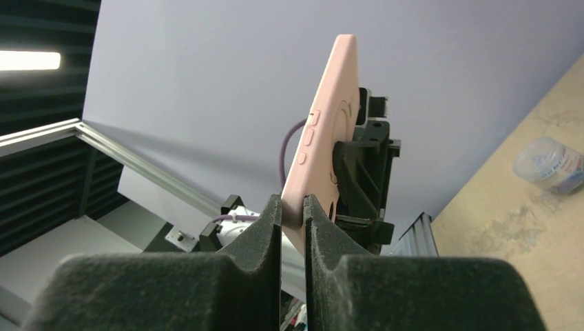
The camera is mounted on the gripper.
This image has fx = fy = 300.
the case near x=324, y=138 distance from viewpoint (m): 0.16
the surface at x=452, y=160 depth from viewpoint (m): 0.62
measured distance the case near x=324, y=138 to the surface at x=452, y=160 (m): 0.55
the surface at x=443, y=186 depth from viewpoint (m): 0.65
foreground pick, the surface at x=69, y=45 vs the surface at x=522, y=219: surface at x=522, y=219
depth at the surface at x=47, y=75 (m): 2.12
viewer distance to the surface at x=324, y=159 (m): 0.17
